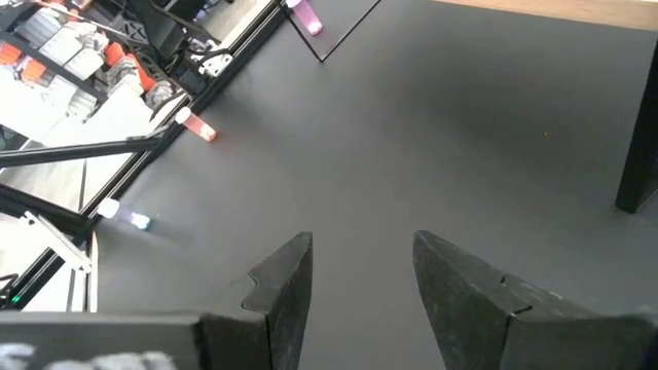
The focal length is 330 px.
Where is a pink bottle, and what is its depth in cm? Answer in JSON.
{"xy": [186, 117], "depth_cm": 51.1}
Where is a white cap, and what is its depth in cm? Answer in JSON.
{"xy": [108, 207], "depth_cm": 49.3}
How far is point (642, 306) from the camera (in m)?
0.177
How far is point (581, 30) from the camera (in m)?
0.274
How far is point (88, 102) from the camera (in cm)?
221.5
